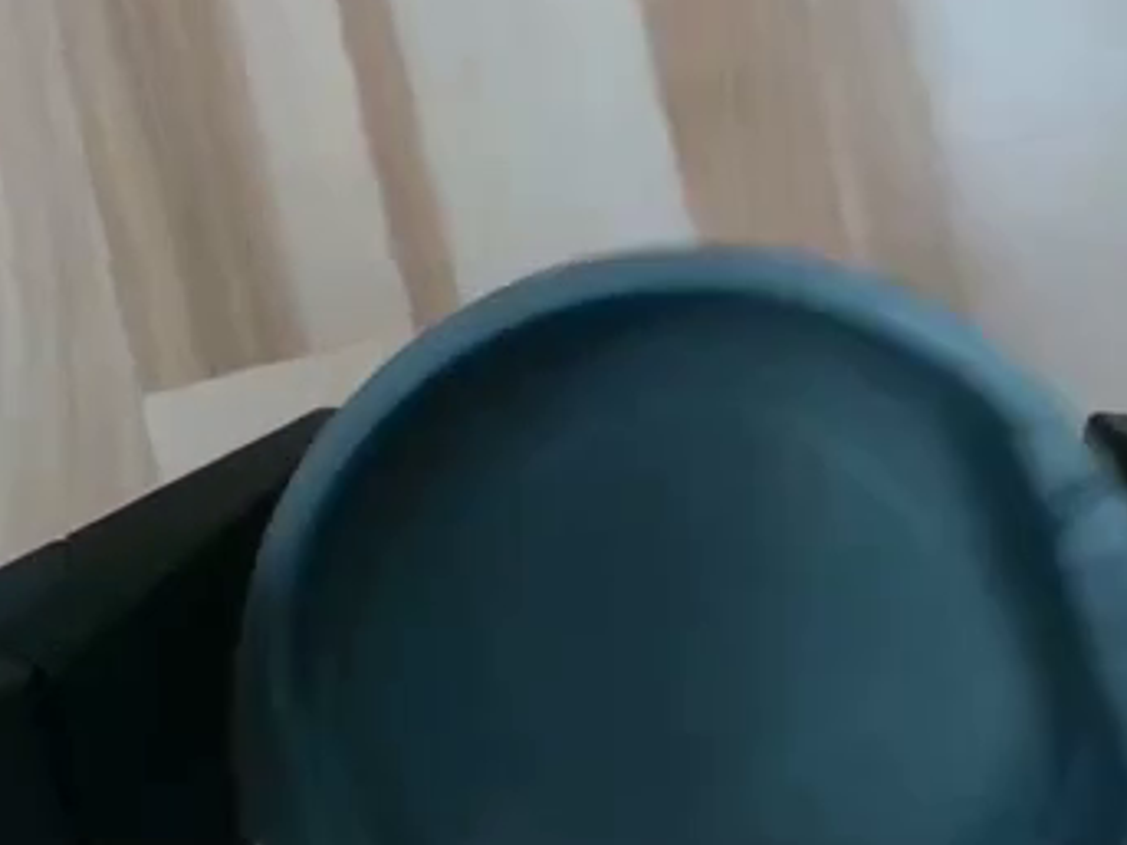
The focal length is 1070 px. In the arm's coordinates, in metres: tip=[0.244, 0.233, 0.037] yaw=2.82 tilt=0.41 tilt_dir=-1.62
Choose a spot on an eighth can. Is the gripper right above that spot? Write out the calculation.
Eighth can: at (714, 570)
Going straight down, the gripper lands at: (742, 464)
Error right in the image ≈ -0.001 m
Error up in the image ≈ -0.006 m
Image right, in the arm's axes = (cos(yaw), sin(yaw)) = (cos(2.82), sin(2.82)) = (-0.949, 0.316)
Image up, in the arm's axes = (-sin(yaw), cos(yaw)) = (-0.316, -0.949)
Move = error right * image right + error up * image up = -0.001 * (-0.949, 0.316) + (-0.006) * (-0.316, -0.949) = (0.003, 0.005) m
New position = tip + move = (0.244, 0.233) + (0.003, 0.005) = (0.247, 0.238) m
Distance to move = sqrt(0.003^2 + 0.005^2) = 0.006 m
Lined up (within 0.02 m)? 0.006 < 0.02, so yes
